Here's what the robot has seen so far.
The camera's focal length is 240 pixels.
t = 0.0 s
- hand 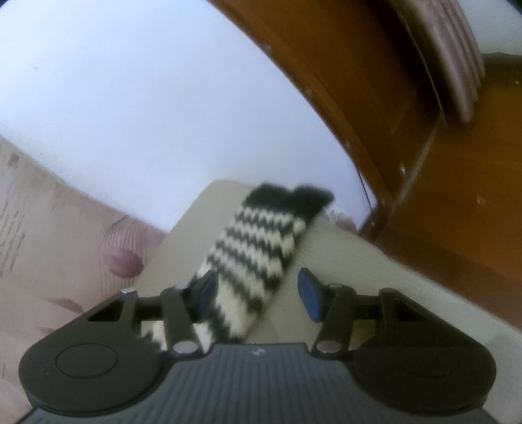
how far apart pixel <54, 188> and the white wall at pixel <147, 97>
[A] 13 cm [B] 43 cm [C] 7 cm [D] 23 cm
[D]
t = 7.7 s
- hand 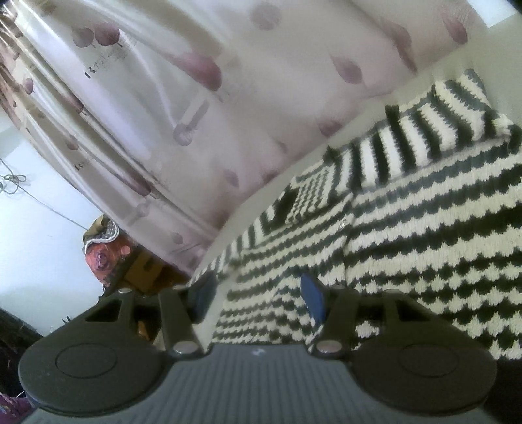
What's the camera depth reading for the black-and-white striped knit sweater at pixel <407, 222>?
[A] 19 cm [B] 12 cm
[A]
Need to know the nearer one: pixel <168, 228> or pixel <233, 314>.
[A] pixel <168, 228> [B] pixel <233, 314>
[B]
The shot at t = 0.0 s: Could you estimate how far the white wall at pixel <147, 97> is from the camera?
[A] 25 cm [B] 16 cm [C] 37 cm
[C]
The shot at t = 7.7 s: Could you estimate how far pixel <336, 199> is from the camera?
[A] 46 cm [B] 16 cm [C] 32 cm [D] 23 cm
[C]
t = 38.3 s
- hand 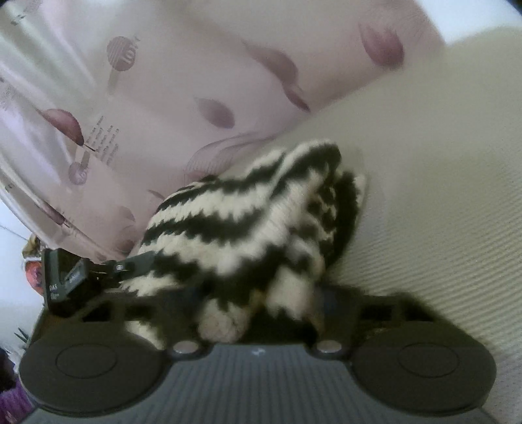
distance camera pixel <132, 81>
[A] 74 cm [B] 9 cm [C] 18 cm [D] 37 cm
[D]
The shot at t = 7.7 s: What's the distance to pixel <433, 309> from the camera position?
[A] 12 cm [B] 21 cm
[A]
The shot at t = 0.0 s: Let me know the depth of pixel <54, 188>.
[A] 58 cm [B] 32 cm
[B]
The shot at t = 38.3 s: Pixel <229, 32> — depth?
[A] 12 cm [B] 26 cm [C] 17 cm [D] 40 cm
[B]
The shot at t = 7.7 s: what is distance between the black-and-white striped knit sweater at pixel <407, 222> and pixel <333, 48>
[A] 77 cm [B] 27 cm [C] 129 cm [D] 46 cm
[D]
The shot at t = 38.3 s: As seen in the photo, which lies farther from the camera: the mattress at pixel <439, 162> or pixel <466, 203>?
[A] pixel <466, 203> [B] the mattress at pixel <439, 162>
[B]
